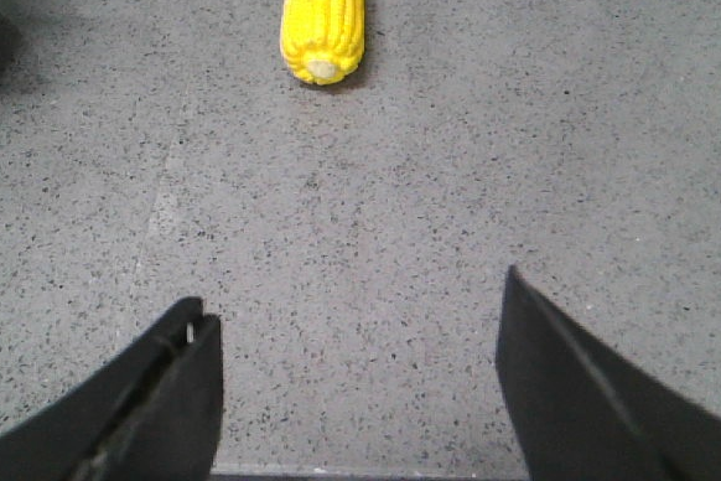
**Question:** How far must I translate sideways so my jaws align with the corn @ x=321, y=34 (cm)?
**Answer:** 1.8 centimeters left.

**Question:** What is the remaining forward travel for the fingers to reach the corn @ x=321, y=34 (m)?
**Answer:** 0.259 meters.

